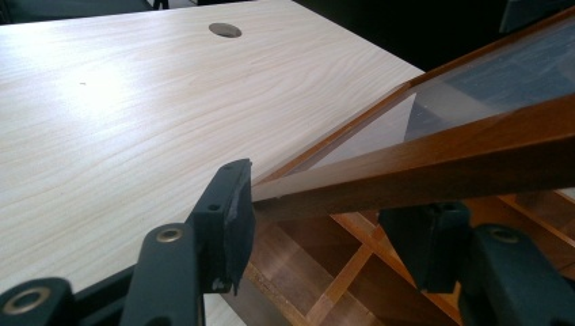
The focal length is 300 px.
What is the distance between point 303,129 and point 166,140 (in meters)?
0.139

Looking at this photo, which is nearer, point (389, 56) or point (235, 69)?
point (235, 69)

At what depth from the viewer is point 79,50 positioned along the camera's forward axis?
1.046 ft

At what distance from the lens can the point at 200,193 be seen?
230mm

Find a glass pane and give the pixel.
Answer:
[475, 82]

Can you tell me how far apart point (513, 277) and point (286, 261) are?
167 mm

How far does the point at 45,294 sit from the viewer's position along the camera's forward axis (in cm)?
5.1

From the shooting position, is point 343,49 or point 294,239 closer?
point 294,239

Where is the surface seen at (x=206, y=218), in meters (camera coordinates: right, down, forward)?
(-0.020, 0.013, 0.071)

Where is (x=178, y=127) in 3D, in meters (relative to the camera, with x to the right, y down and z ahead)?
(-0.102, -0.034, 0.275)

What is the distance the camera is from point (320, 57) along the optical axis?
46.1cm

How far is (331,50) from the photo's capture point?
0.489m

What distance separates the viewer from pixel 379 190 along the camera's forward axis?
71 millimetres

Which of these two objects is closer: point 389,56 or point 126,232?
point 126,232

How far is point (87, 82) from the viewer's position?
287 millimetres

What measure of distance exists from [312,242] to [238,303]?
0.066 metres

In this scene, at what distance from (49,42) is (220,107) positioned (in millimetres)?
200

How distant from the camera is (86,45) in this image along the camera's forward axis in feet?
1.081

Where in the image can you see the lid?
(419, 159)
